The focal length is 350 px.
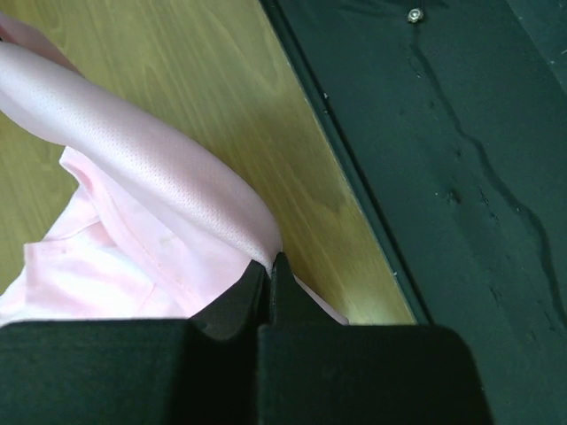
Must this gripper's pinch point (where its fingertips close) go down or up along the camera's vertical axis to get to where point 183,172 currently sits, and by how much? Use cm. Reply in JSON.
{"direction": "up", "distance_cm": 3.6}

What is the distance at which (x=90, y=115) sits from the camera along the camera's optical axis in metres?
0.131

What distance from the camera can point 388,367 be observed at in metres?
0.031

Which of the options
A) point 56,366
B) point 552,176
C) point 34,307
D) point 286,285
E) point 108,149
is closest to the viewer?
point 56,366

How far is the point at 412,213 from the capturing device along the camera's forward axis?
0.225 metres

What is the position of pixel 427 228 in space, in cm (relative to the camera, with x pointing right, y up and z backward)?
(9.0, -0.8, -22.1)

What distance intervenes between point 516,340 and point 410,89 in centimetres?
16.7

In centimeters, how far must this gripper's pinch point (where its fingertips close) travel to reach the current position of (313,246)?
10.1

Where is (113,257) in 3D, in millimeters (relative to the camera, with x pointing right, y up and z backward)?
(-145, -34, -290)

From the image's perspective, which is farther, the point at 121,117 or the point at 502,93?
the point at 502,93

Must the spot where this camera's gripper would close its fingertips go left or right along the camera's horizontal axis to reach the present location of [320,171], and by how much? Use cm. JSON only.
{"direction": "right", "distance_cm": 3.1}

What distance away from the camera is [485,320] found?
0.680 feet

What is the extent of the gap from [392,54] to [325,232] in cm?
12.8

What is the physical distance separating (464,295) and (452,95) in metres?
0.125

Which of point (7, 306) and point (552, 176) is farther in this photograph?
point (7, 306)

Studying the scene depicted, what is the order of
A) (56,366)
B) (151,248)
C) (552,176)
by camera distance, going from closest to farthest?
(56,366), (552,176), (151,248)

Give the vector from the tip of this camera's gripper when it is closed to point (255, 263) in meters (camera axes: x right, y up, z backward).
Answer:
(-0.005, 0.001, 0.020)

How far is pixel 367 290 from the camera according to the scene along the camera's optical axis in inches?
9.17

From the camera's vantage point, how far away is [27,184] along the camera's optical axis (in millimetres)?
352

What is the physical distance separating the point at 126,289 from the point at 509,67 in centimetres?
31.6

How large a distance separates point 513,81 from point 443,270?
0.397 ft

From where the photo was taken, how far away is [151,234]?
0.264m

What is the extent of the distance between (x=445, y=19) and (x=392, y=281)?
17.2 cm

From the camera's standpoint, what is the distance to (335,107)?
24.5cm

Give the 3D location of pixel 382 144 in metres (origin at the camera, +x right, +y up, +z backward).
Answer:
(0.065, 0.048, -0.233)

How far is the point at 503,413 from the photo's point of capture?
20.2 centimetres

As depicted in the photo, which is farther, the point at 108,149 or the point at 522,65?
the point at 522,65
